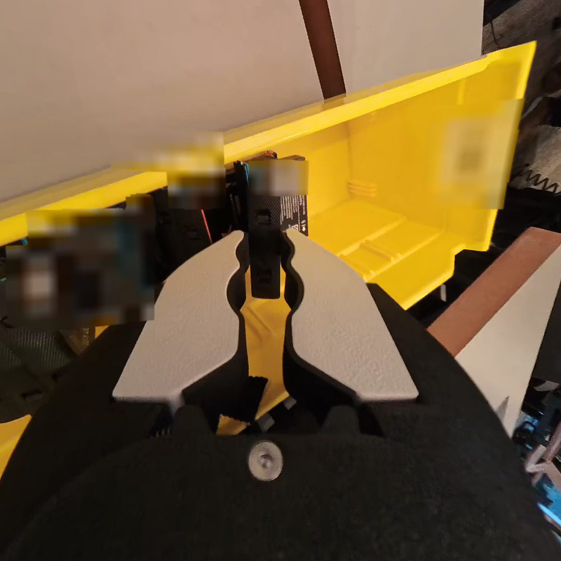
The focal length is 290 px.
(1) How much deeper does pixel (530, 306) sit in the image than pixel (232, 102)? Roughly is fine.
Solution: Roughly 7 in.
